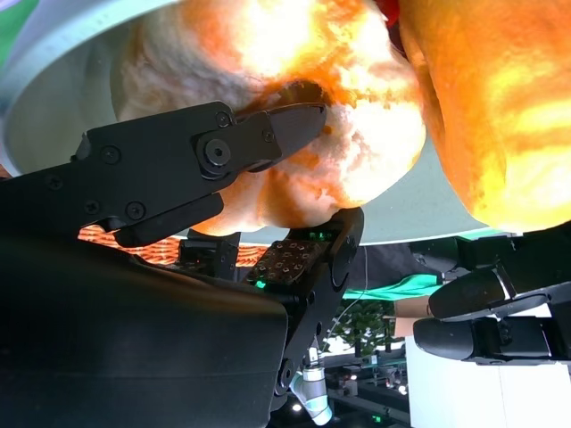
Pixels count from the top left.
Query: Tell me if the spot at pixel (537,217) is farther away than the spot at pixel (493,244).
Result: No.
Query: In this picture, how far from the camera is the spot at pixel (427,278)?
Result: Roughly 123.0 centimeters.
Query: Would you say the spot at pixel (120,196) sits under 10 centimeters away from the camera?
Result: Yes.
